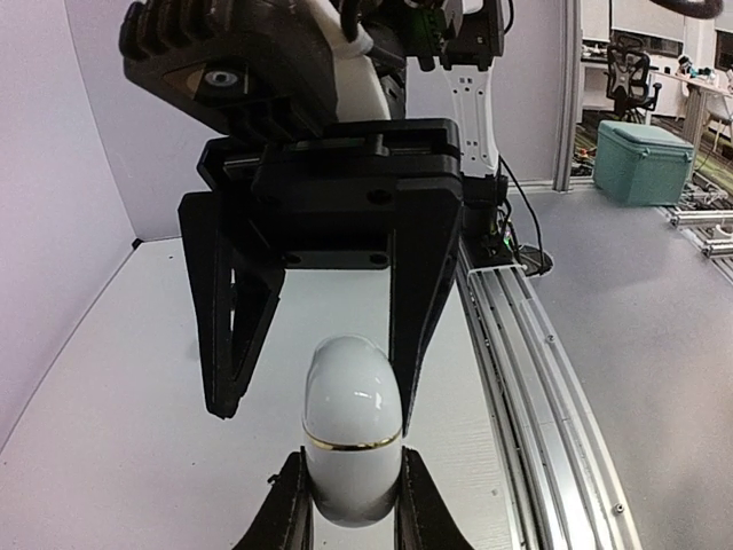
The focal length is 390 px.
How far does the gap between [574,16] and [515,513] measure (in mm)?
860

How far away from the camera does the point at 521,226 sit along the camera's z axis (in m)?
0.710

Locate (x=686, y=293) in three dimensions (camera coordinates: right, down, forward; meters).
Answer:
(0.559, 0.044, 0.493)

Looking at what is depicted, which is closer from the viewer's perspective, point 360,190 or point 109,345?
point 360,190

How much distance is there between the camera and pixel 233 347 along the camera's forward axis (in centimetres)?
14.8

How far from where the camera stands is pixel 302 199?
134 mm

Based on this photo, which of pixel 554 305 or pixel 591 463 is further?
pixel 554 305

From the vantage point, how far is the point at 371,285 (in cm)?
63.1

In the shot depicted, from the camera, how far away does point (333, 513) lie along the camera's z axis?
76 mm

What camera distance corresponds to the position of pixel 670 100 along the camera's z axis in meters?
3.323

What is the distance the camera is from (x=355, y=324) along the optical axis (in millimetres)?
560

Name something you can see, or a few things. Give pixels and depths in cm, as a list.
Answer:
- white charging case (353, 430): 7.3 cm

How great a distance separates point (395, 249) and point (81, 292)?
2.653ft

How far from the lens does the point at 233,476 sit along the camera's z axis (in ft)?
1.235

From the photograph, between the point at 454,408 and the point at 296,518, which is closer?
the point at 296,518

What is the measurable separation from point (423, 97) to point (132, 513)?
2.734ft

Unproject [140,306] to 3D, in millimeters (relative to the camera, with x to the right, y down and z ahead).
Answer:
(-404, 72, 654)
